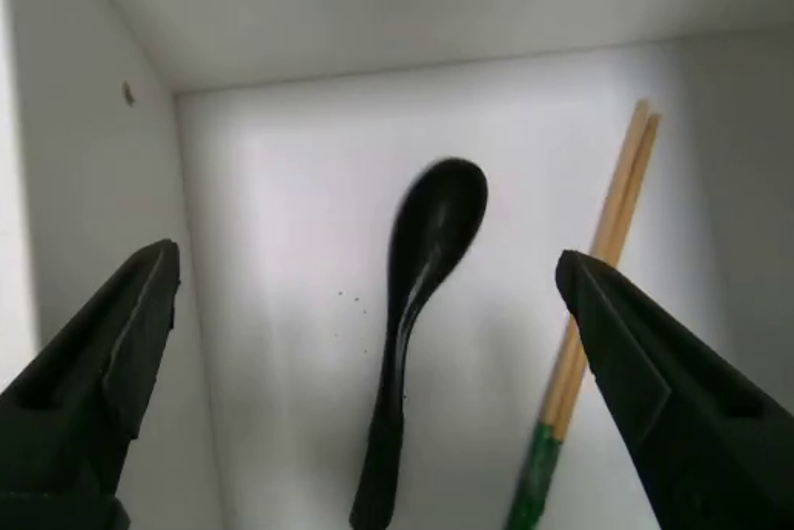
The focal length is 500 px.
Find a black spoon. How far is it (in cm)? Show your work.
Pixel: (440, 214)
Endpoints: (353, 502), (457, 158)
Size in the image = √((457 − 353)² + (502 − 158)²) = 359 px
Physical size ≈ 16.6 cm
Depth = focal length × physical size / size in the image = 500 × 16.6 / 359 = 23.1 cm
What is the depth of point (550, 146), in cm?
24.0
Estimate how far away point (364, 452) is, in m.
0.230
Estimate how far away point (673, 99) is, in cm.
24.5
